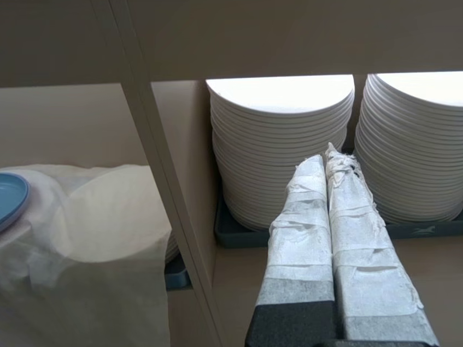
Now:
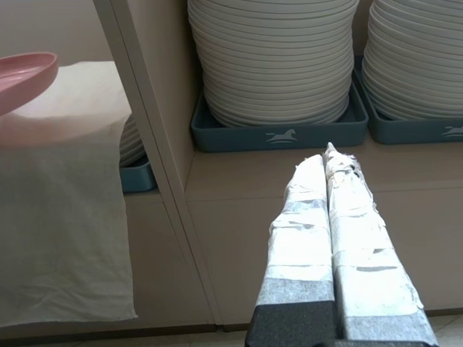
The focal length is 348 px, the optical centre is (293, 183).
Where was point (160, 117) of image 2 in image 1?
[197, 245]
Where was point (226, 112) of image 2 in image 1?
[242, 217]
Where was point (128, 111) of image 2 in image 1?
[169, 228]
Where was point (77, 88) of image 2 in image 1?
[125, 195]
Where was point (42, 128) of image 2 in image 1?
[106, 242]
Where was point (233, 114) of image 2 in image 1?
[248, 220]
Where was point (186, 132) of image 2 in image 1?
[212, 237]
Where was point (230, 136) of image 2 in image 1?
[246, 237]
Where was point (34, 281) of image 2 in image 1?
out of view
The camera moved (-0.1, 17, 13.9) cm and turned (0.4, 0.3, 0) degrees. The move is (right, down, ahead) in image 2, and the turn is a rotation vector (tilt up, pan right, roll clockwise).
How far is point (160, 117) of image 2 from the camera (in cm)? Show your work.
In image 1: (197, 245)
Lens distortion: small
Corrected for the turn = (197, 245) rotated by (-0.4, -0.3, 0) degrees = (195, 248)
Parallax in y = 248 - 117 = 131 px
Pixels from centre = 248 - 183 = 65 px
Depth = (focal length · move down - pixels from centre · move ahead) / parallax = (348 · 17 - 65 · 13.9) / 131 = (5916 - 903.5) / 131 = 5012.5 / 131 = 38.3 cm
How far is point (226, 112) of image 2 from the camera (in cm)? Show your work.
In image 1: (242, 217)
Lens distortion: small
Corrected for the turn = (242, 217) rotated by (-0.4, -0.3, 0) degrees = (240, 219)
Parallax in y = 219 - 112 = 107 px
Pixels from centre = 219 - 183 = 36 px
Depth = (focal length · move down - pixels from centre · move ahead) / parallax = (348 · 17 - 36 · 13.9) / 107 = (5916 - 500.4) / 107 = 5415.6 / 107 = 50.6 cm
